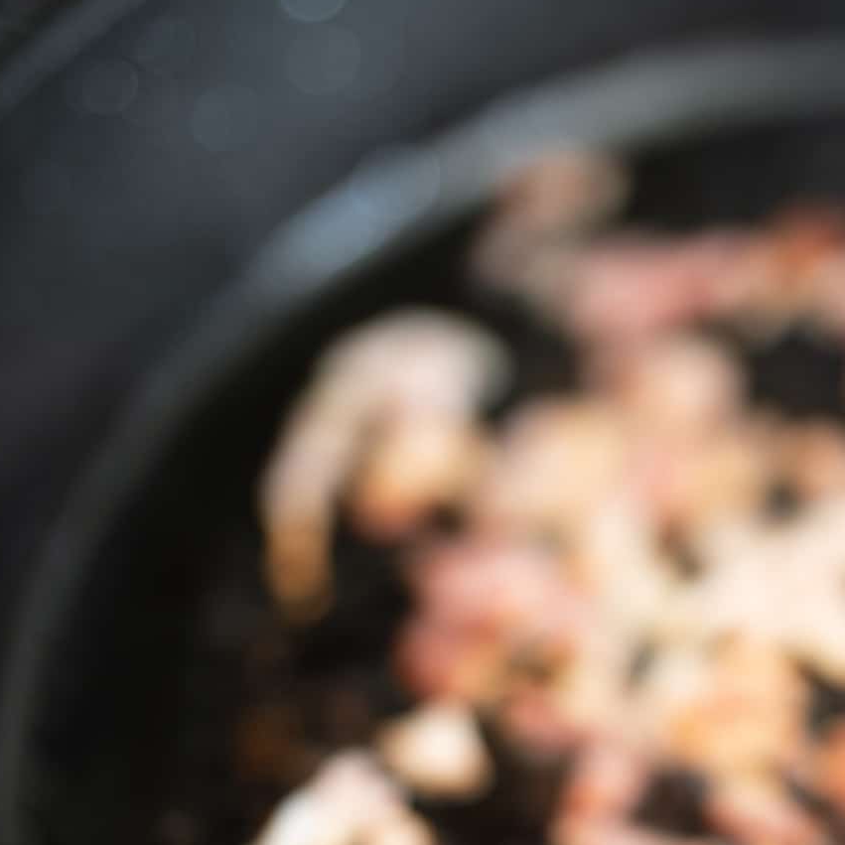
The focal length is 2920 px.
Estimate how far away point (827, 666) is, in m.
0.31
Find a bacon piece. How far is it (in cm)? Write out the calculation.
Location: (349, 429)
Opposite edges: (267, 576), (454, 319)
Span in the image = sqrt((454 - 267)^2 + (576 - 319)^2) = 318 px
Physical span: about 3.8 cm
Depth = focal length * physical span / span in the image = 2920 * 3.8 / 318 = 34.9 cm
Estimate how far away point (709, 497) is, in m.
0.33
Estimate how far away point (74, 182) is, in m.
0.35
